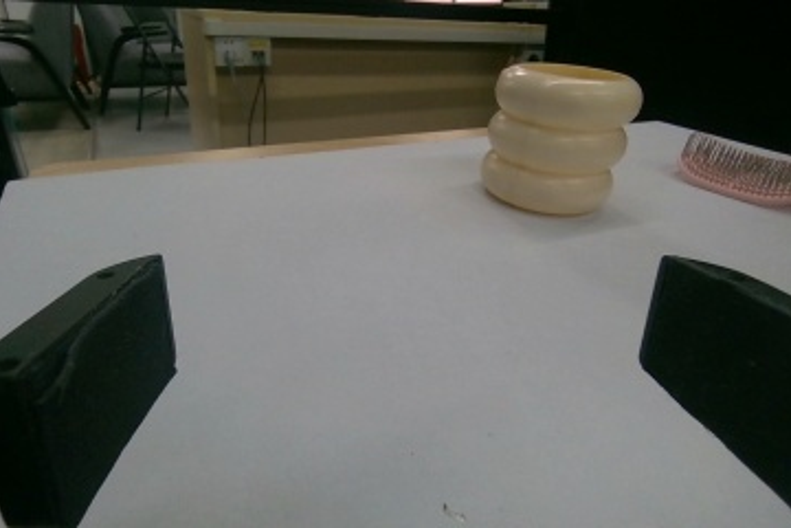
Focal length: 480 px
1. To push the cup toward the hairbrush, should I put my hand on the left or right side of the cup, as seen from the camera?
left
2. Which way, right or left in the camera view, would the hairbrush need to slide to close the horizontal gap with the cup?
left
